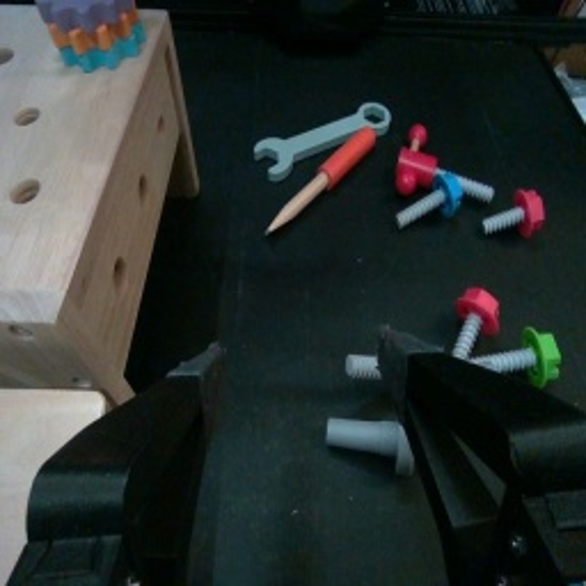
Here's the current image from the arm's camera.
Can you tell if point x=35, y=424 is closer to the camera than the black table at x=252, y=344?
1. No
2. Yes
2.

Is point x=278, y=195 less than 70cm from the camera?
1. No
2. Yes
2.

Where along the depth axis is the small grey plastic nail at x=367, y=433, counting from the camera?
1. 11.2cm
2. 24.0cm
2.

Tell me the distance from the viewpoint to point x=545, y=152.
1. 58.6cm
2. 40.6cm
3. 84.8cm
2.

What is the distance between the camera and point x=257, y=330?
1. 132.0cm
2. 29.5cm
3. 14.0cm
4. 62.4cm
2.

